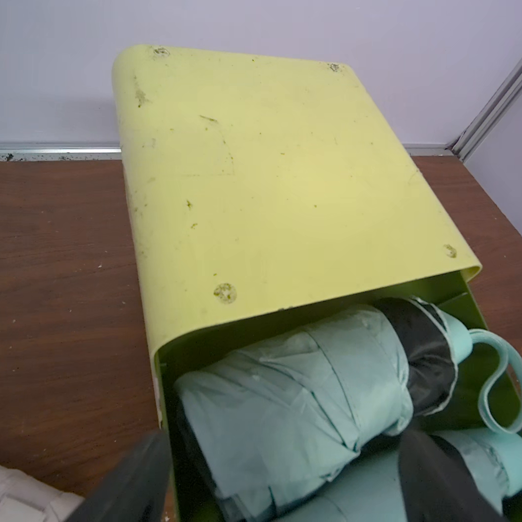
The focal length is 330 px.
**Question:** How far must I push the gripper forward so the fingertips line up with the strap near [483, 337]? (in inches) Roughly is fine.
**Answer:** 4 inches along the approach axis.

**Question:** Need the left-right offset of the strap near [483, 337] wrt the fingertips. (in inches) Roughly is fine.
**Answer:** Estimate: 5 inches to the right.

